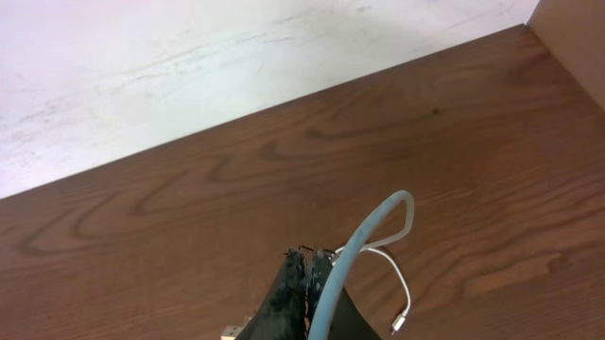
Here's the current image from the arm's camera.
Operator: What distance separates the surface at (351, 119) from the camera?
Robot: Approx. 48.0 cm
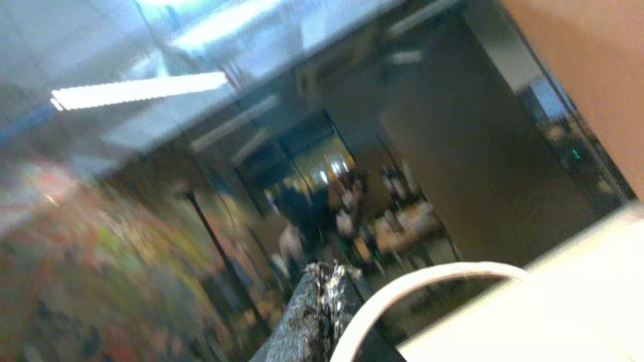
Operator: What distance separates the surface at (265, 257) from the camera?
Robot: Approx. 109.9 cm
